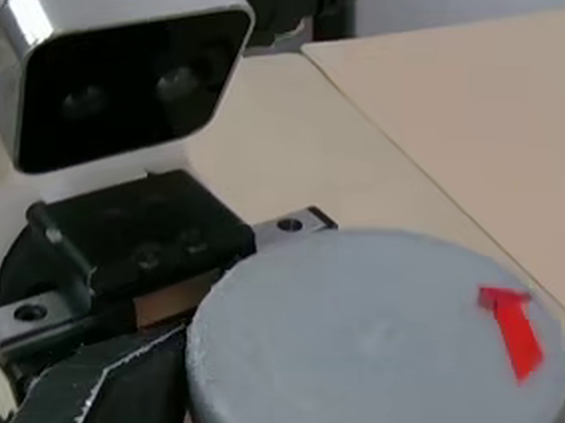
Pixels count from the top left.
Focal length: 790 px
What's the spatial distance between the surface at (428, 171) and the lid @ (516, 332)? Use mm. About 458 millimetres, straight-line.
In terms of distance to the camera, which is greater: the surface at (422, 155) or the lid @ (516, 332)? The more distant is the surface at (422, 155).
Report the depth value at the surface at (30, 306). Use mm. Roughly 158 millimetres.
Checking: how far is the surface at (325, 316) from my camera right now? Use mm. Approximately 99 millimetres.
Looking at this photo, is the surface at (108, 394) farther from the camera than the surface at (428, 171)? no
